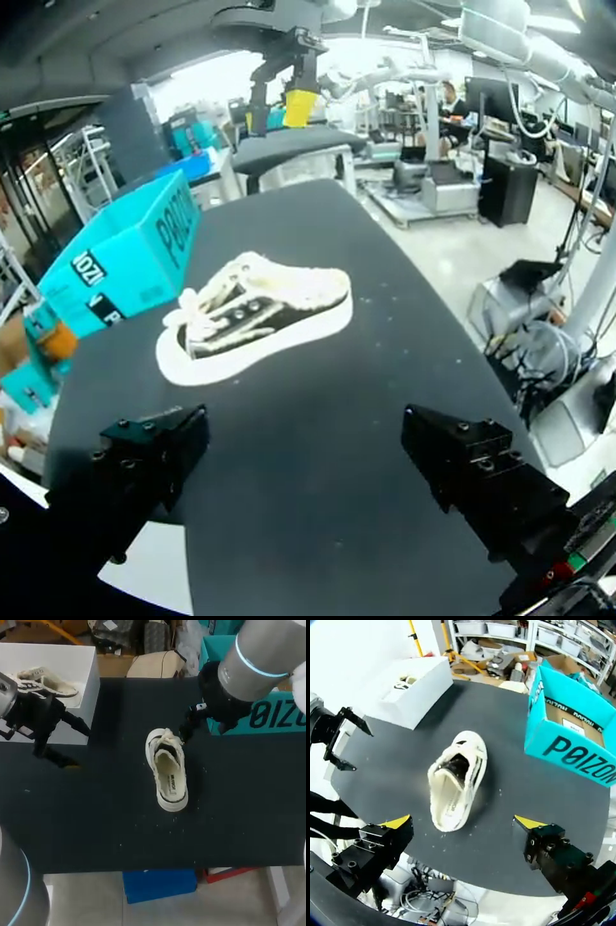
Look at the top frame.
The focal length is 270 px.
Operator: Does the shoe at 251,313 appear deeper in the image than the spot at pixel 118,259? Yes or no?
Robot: No.
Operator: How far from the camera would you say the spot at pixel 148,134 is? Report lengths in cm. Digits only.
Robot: 122.9
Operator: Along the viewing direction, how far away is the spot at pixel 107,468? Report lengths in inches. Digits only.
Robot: 1.8
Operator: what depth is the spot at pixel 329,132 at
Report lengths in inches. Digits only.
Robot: 58.7
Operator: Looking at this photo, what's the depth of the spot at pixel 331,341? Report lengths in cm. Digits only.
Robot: 33.0
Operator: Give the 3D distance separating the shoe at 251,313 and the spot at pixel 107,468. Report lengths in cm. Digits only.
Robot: 23.2
